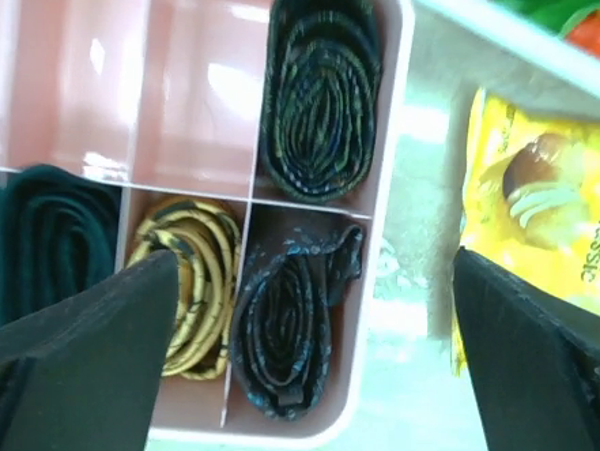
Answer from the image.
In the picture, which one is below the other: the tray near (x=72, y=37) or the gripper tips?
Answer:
the gripper tips
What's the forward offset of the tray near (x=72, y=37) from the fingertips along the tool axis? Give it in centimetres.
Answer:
18.6 cm
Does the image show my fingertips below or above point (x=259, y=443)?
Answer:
above
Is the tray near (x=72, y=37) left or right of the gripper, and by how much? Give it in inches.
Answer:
left by 5.6 in
